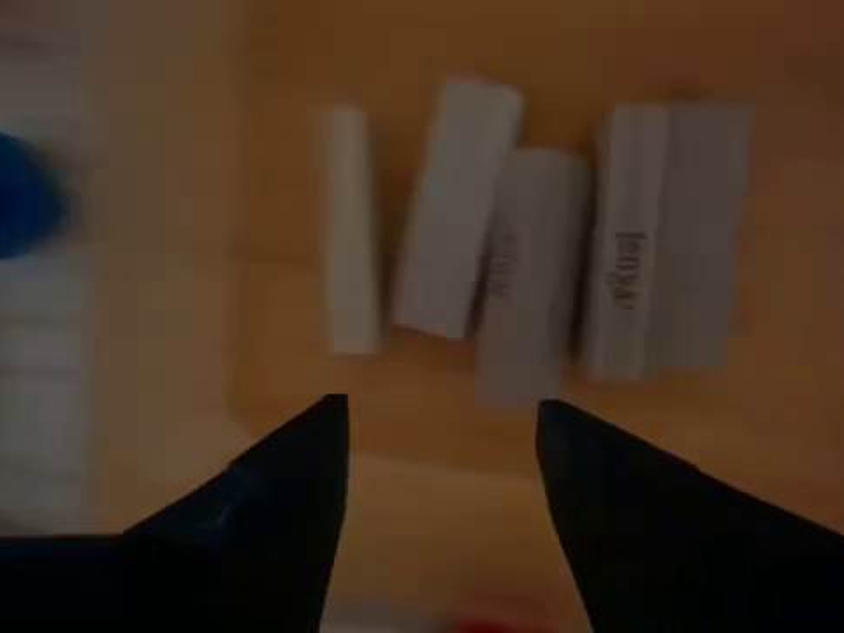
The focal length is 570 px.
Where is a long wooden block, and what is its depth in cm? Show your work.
Pixel: (473, 130)
Edge pixels: (422, 331), (486, 83)
Size in pixels = √((486 − 422)² + (331 − 83)²) = 256 px
True size ≈ 7.6 cm
Distance = focal length × true size ÷ size in pixels = 570 × 7.6 ÷ 256 = 16.9 cm
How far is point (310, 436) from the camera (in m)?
0.085
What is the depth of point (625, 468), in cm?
7.4
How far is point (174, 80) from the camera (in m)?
0.196
